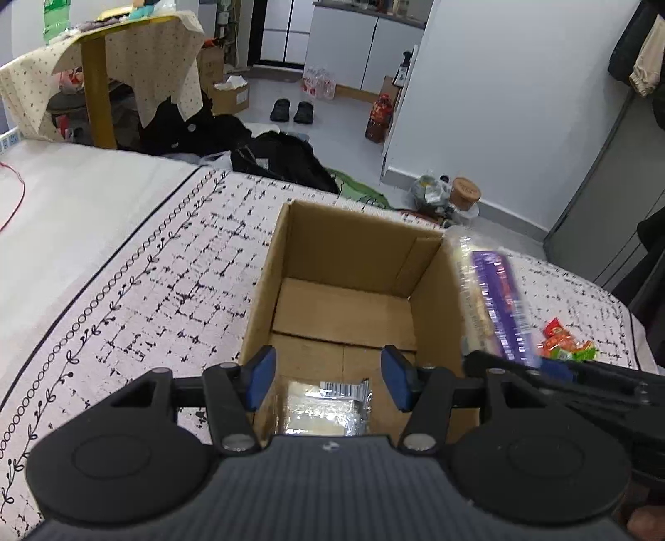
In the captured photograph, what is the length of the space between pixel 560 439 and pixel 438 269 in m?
0.242

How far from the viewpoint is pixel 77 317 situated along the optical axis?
0.822 ft

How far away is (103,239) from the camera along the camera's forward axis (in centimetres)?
32.9

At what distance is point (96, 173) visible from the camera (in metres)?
0.411

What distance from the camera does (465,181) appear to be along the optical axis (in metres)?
1.220

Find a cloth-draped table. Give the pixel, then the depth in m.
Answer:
(100,83), 0.552 m

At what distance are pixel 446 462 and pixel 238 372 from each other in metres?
0.075

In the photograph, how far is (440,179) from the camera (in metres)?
1.306

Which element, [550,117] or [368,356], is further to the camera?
[550,117]

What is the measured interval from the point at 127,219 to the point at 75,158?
295 mm

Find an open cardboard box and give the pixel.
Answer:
(266, 287)

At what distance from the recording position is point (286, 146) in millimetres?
1033

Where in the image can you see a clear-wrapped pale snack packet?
(324, 410)

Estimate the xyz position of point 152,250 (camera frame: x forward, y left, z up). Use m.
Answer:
(0.334, 0.216, 0.034)

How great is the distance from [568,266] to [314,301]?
1378 mm

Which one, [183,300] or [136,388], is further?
[183,300]

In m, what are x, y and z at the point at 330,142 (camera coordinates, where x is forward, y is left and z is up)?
(1.578, -0.006, 0.739)

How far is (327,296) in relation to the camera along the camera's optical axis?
1.070 ft

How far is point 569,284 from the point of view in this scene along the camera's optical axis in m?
0.403

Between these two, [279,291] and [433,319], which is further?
[279,291]
